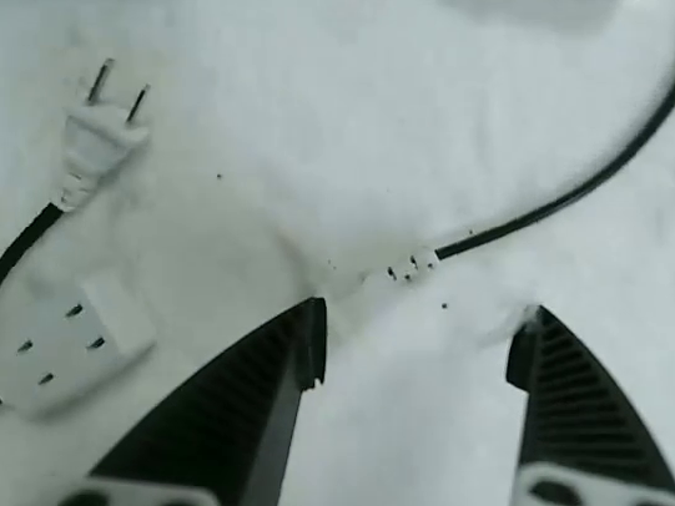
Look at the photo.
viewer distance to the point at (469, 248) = 17 centimetres
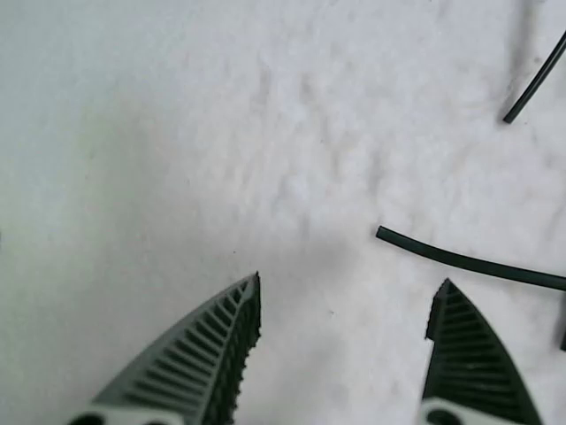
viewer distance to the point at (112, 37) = 18 centimetres
